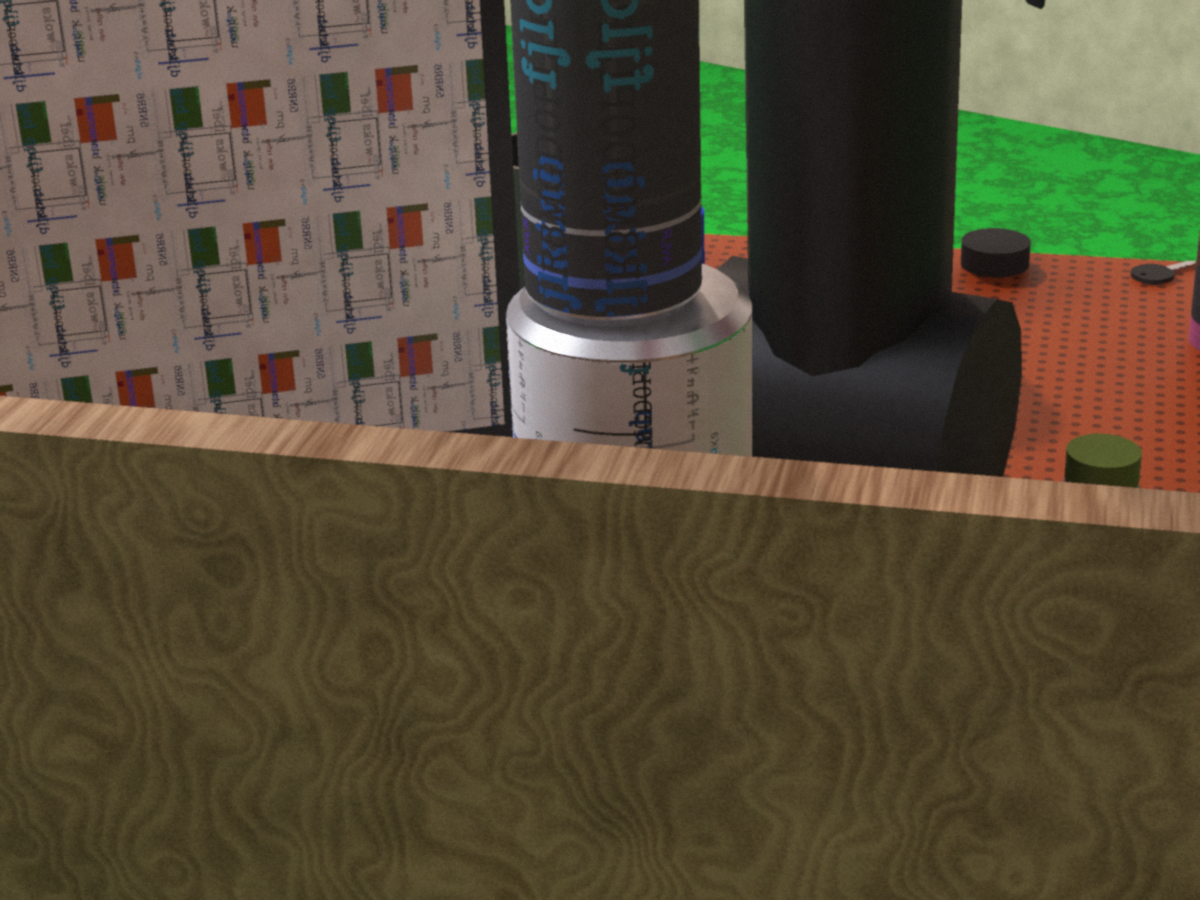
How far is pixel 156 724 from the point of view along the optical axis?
60.7 centimetres

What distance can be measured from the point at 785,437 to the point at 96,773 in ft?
1.074

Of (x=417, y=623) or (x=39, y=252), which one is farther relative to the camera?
(x=39, y=252)

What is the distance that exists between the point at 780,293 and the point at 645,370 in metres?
0.226

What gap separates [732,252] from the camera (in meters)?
1.341

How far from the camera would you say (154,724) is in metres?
0.607

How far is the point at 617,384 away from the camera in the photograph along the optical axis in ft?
2.021

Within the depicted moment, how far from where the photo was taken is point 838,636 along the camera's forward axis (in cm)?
54.0

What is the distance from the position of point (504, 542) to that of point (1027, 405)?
2.103ft

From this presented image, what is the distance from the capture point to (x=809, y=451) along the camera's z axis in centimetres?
83.9

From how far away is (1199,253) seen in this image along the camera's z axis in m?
1.176

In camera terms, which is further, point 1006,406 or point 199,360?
point 1006,406

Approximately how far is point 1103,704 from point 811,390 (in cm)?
31.9

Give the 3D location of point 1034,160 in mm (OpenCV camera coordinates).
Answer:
(758, -505, 3733)

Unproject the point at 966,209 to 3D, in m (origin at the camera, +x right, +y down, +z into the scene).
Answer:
(0.606, -0.398, 3.536)

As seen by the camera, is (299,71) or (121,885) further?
(299,71)

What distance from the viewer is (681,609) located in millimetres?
548

